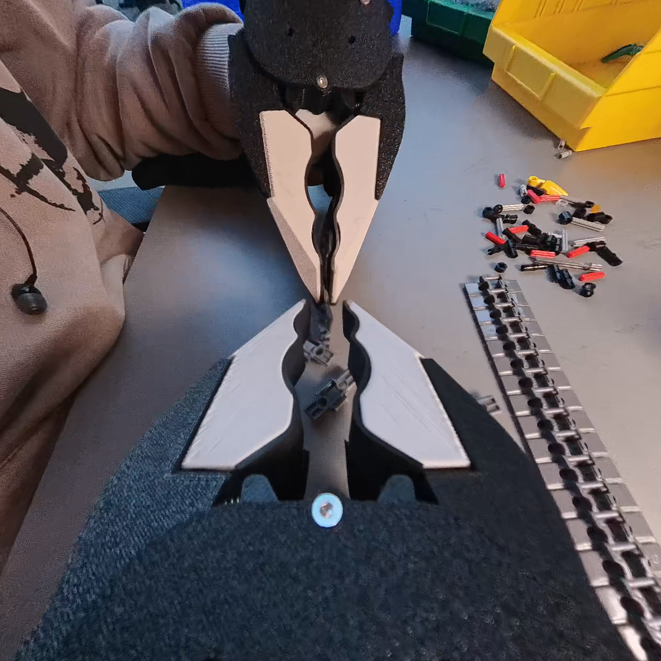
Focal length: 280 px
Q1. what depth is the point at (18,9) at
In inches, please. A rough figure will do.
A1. 7 inches.

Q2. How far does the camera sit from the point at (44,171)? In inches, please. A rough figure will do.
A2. 7 inches.

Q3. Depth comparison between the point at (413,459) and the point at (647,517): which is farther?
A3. The point at (647,517).

